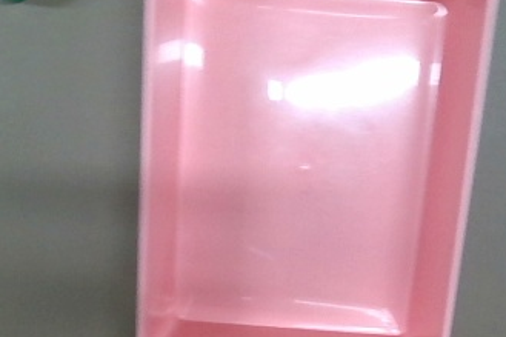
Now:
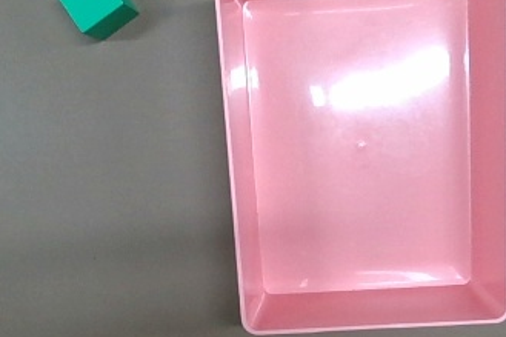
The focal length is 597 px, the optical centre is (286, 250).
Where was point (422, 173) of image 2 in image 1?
[367, 207]
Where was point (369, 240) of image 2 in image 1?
[300, 274]
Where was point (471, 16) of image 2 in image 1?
[445, 42]
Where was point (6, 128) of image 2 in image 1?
out of view
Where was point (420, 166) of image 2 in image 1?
[367, 200]
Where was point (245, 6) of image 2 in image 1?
out of view
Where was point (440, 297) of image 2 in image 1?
out of view
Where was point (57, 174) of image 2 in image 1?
out of view
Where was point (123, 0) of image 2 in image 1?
out of view
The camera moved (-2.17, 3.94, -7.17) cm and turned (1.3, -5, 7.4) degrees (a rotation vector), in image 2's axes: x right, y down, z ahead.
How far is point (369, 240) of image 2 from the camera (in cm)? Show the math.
In image 1: (300, 274)
Lens distortion: small
Without the rotation = (300, 274) rotated by (-1.3, 5, -7.4) degrees = (356, 282)
Shift in y = 282 - 240 = 42 px
Pixels from centre = 282 - 250 = 32 px
Depth = (focal length * move down - pixels from centre * move ahead) / shift = (597 * 3.94 - 32 * (-7.17)) / 42 = (2352.18 - (-229.44)) / 42 = 2581.62 / 42 = 61.5 cm
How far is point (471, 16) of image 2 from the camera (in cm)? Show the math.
In image 1: (445, 42)
Lens distortion: small
Without the rotation = (445, 42) rotated by (-1.3, 5, -7.4) degrees = (472, 30)
Shift in y = 30 - 16 = 14 px
Pixels from centre = 30 - 250 = -220 px
Depth = (focal length * move down - pixels from centre * move ahead) / shift = (597 * 3.94 - (-220) * (-7.17)) / 14 = (2352.18 - 1577.4) / 14 = 774.78 / 14 = 55.3 cm
